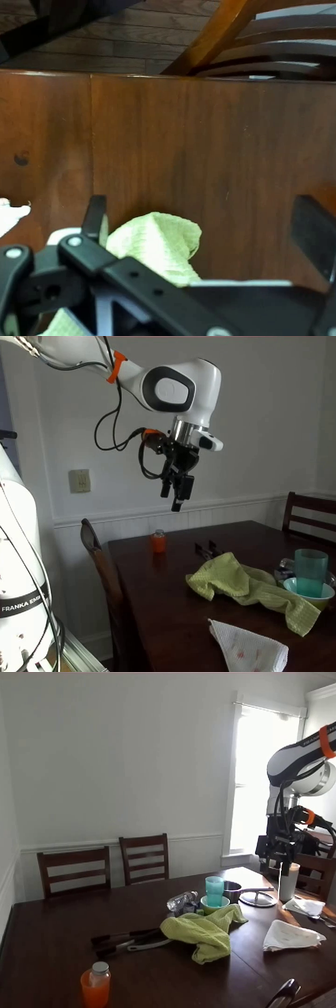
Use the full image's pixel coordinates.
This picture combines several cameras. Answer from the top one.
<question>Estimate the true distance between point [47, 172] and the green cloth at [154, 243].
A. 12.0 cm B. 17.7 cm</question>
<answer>B. 17.7 cm</answer>
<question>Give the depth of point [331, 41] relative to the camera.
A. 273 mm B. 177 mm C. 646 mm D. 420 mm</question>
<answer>C. 646 mm</answer>
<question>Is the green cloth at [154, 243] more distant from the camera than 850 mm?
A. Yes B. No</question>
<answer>B. No</answer>
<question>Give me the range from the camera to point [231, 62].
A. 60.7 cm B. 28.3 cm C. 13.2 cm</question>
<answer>A. 60.7 cm</answer>
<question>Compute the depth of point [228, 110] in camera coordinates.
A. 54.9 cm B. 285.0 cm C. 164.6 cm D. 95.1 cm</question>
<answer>A. 54.9 cm</answer>
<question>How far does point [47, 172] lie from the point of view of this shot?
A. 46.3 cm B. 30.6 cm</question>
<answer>A. 46.3 cm</answer>
